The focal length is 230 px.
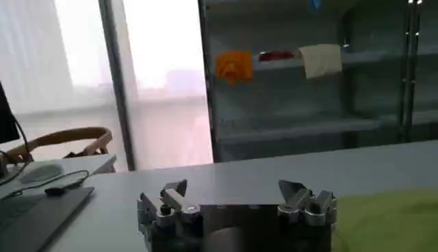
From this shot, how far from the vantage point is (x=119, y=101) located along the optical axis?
5.667 feet

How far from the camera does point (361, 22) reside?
1.321 meters

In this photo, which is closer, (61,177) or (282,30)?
(61,177)

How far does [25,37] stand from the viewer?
5.438ft

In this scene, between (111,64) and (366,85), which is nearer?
(366,85)

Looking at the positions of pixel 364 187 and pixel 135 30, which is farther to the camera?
pixel 135 30

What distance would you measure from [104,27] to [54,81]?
586mm

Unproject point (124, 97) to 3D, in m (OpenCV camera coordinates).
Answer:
(-0.737, -0.241, 1.738)

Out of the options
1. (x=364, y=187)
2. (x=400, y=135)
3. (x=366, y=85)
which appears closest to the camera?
(x=364, y=187)

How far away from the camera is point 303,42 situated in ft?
4.930

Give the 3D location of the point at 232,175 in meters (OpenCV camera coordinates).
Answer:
(0.031, 0.115, 0.556)

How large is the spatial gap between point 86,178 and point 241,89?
1.108 meters

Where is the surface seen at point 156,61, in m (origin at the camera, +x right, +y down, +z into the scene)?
(-0.473, -0.504, 1.684)

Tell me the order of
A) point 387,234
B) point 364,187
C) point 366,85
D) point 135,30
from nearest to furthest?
point 387,234
point 364,187
point 366,85
point 135,30

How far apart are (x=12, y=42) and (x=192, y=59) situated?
1.331 meters

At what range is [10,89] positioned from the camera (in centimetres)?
172.6

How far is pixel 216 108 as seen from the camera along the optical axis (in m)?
1.532

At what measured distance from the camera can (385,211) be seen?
0.349 metres

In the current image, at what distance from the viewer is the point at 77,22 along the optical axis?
64.70 inches

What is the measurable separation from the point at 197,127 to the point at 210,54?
57.0 cm

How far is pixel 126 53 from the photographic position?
167.4 cm

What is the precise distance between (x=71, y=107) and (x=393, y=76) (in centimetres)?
232.0

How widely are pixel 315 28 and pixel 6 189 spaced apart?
170.6 centimetres
